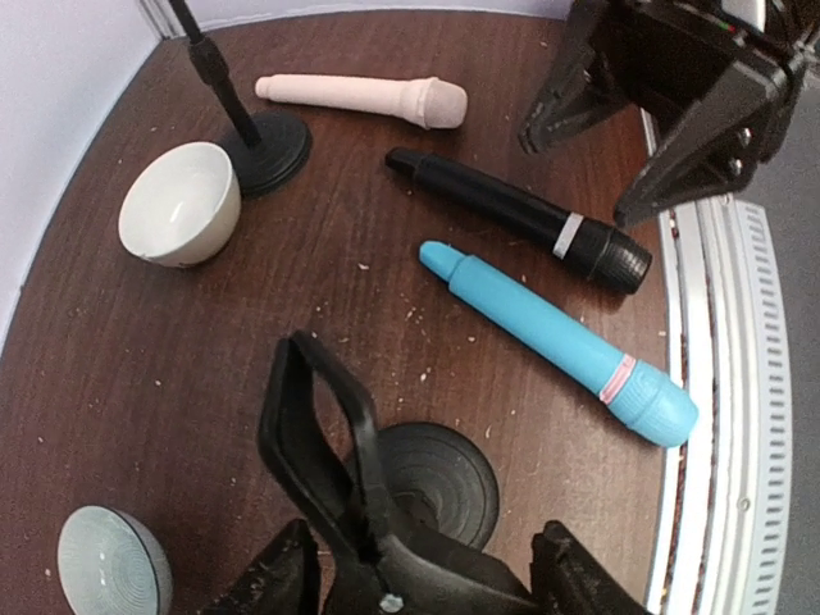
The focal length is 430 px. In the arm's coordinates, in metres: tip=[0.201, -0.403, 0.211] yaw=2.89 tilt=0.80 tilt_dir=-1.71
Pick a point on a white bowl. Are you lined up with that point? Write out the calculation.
White bowl: at (181, 205)
Going straight down, the gripper lands at: (425, 543)
Error right in the picture ≈ -0.250 m
Error up in the picture ≈ 0.242 m
Picture right, in the arm's axes = (cos(yaw), sin(yaw)) = (cos(2.89), sin(2.89)) = (-0.969, 0.249)
Picture up, in the arm's axes = (-sin(yaw), cos(yaw)) = (-0.249, -0.969)
Move = error right × picture right + error up × picture up = -0.250 × (-0.969, 0.249) + 0.242 × (-0.249, -0.969) = (0.182, -0.297) m
New position = tip + move = (0.201, -0.403) + (0.182, -0.297) = (0.383, -0.700) m
Distance to move = √(0.182² + (-0.297)²) = 0.348 m
Lined up (within 0.02 m)? 0.348 ≥ 0.02, so no
